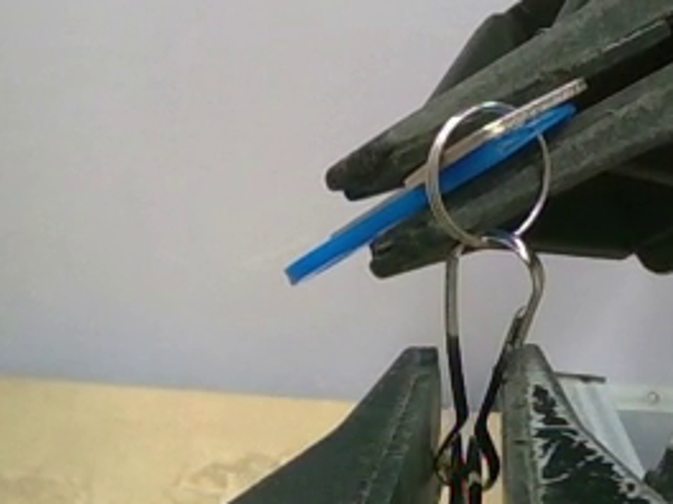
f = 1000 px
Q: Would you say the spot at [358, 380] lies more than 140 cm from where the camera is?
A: nope
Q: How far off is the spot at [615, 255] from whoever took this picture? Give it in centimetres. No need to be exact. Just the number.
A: 18
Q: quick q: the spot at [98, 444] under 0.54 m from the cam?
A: nope
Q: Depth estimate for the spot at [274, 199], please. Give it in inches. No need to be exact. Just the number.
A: 30
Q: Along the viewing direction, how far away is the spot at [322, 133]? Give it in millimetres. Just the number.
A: 730
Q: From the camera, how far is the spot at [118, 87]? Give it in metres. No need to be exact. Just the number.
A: 0.72
